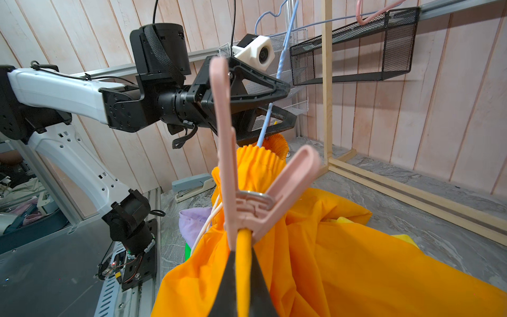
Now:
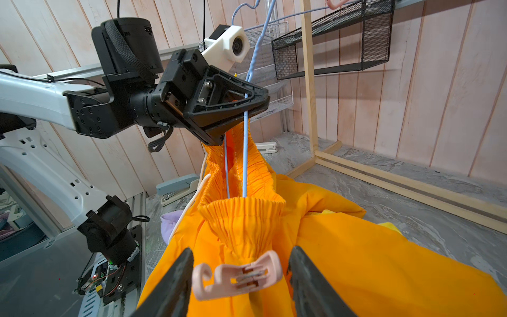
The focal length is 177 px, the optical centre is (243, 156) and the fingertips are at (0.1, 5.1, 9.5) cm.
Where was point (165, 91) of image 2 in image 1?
[197, 93]
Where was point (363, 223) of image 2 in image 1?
[379, 234]
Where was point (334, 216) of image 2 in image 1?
[350, 225]
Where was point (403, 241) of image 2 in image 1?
[419, 254]
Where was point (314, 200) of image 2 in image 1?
[329, 207]
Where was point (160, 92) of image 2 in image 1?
[193, 93]
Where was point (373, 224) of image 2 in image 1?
[387, 235]
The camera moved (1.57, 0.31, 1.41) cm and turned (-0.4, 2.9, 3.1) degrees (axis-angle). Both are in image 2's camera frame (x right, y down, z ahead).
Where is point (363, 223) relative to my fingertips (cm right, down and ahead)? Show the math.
Same point in image 1: (379, 234)
Lens distortion: small
With the camera's turn undone = (379, 234) rotated by (0.4, -2.9, -3.1) degrees = (369, 223)
Shift in x = 369 - 363 = 6 px, too small to triangulate
Depth ~ 20.6 cm
Right of the camera ~ 14.1 cm
Down from the camera ~ 7.3 cm
From the fingertips = (right, down, depth) - fingertips = (14.1, 7.3, 20.6) - (0.1, 5.1, 9.5) = (14.0, 2.2, 11.1) cm
Would the fingertips close on that exact spot? no
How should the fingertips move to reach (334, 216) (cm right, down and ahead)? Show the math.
Same point in image 1: (350, 225)
Lens distortion: small
With the camera's turn undone = (350, 225) rotated by (0.4, -2.9, -3.1) degrees = (341, 216)
Shift in x = 341 - 334 = 7 px, too small to triangulate
Depth ~ 21.9 cm
Right of the camera ~ 11.3 cm
Down from the camera ~ 6.9 cm
From the fingertips = (right, down, depth) - fingertips = (11.3, 6.9, 21.9) - (0.1, 5.1, 9.5) = (11.2, 1.8, 12.4) cm
Would the fingertips close on that exact spot? no
